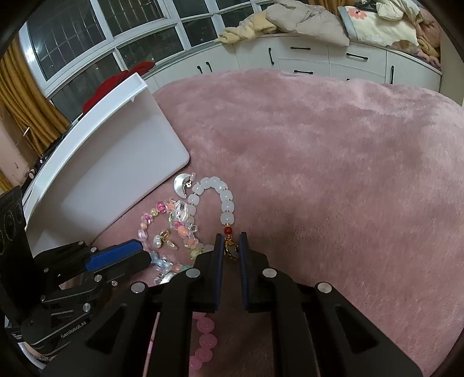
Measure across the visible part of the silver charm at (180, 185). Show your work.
Real span ≈ 2.4 cm
Edges: (177, 194), (187, 173)
Apparent span = √((187 - 177)² + (194 - 173)²) = 23 px
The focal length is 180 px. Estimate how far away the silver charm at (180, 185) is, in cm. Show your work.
Depth = focal length × real span / apparent span = 180 × 2.4 / 23 = 18.8 cm
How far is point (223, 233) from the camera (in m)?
0.134
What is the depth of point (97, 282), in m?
0.083
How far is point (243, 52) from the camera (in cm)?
102.2
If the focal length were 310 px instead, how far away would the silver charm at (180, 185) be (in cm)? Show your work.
Depth = focal length × real span / apparent span = 310 × 2.4 / 23 = 32.3 cm
